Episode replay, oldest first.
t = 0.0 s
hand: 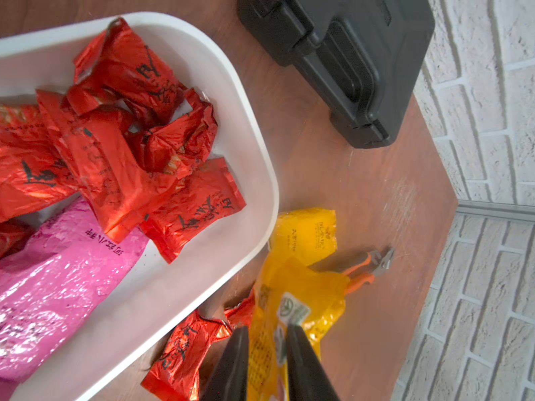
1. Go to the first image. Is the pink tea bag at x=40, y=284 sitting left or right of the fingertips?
Left
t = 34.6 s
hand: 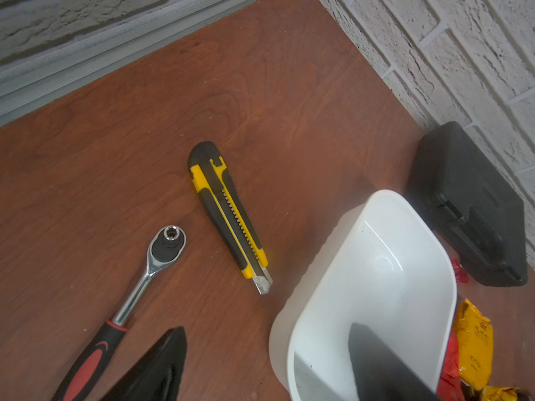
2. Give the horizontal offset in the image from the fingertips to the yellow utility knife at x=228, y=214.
Left by 44 millimetres
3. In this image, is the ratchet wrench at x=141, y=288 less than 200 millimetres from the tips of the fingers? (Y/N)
Y
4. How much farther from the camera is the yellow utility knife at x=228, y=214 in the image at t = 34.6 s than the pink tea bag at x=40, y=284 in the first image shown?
100 millimetres
